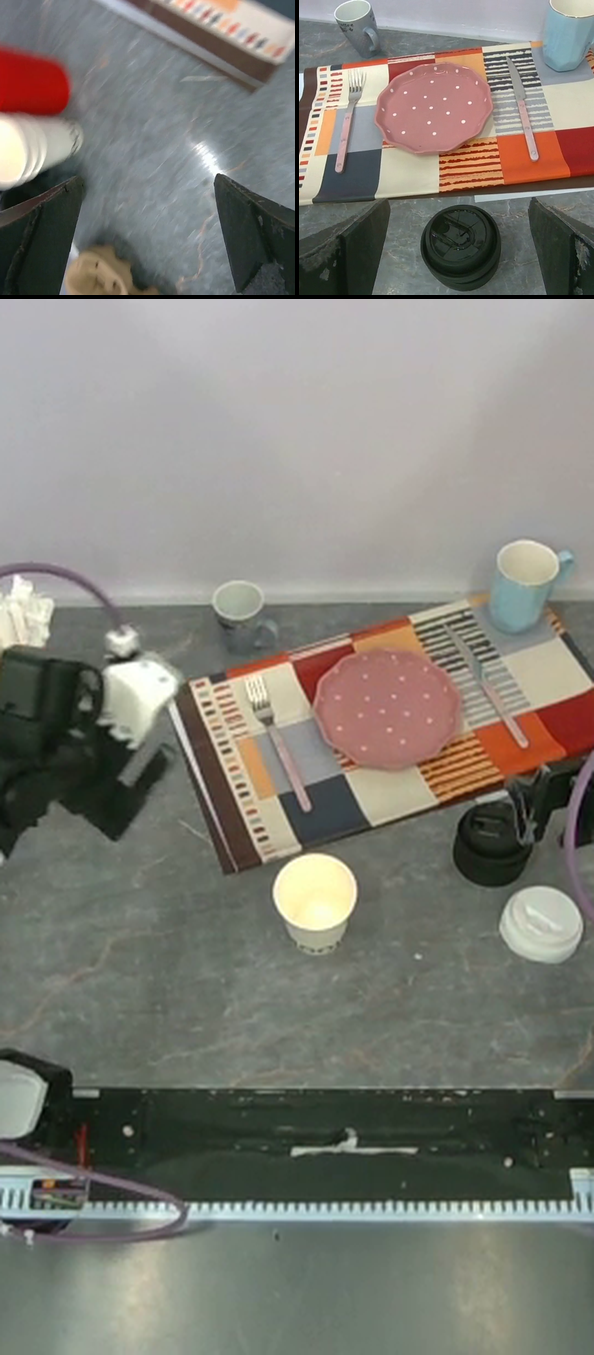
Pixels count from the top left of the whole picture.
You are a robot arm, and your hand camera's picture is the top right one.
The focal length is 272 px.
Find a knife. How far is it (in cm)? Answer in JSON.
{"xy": [522, 114], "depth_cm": 43.8}
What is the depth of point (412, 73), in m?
0.492
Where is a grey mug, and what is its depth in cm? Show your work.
Pixel: (359, 26)
Edges: (345, 36), (375, 21)
Size in pixels = sqrt((375 - 345)^2 + (36 - 21)^2) = 34 px
Real size ≈ 6.3 cm
Depth = focal length * real size / size in pixels = 272 * 6.3 / 34 = 50.4 cm
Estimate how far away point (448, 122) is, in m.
0.440
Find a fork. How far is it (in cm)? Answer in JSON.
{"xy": [345, 128], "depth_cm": 45.5}
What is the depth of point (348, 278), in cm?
9.6
